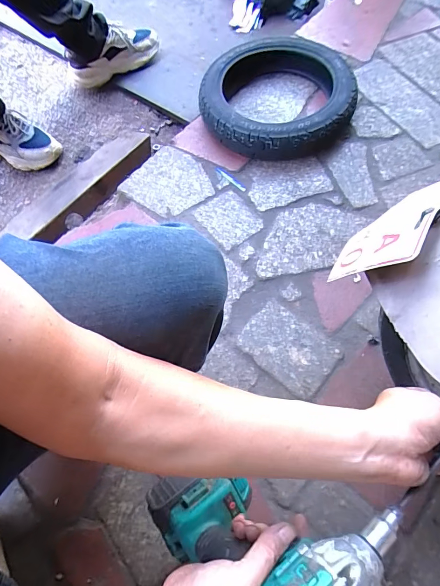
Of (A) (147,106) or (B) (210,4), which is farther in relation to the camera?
(B) (210,4)

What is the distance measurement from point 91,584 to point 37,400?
1.480 feet

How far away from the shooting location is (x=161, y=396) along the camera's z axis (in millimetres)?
268

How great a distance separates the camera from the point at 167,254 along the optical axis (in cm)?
29.0

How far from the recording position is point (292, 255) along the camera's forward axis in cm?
68.4

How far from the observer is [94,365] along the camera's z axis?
25.0cm

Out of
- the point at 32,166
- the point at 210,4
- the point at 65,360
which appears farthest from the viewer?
the point at 210,4

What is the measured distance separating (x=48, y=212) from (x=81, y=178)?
0.12m

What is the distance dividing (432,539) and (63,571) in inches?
20.84

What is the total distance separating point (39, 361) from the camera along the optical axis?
0.21 metres

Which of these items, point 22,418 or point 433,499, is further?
point 433,499

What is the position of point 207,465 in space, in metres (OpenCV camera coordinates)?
(-0.010, 0.135, 0.273)

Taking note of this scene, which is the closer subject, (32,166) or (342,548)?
(342,548)

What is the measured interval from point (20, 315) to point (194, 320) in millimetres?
135

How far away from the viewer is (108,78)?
100.0 cm

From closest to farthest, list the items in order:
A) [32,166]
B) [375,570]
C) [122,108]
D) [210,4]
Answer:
[375,570]
[32,166]
[122,108]
[210,4]

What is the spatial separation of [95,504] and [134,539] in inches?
3.12

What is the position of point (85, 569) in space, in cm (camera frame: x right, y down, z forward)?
(-19.6, 40.3, 50.8)

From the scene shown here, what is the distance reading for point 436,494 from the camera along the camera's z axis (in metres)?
0.51

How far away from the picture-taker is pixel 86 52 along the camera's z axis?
92.5cm

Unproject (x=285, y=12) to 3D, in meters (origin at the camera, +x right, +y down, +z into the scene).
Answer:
(0.189, -0.811, 1.011)

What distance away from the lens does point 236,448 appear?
27.3 centimetres

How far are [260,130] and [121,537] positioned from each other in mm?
767
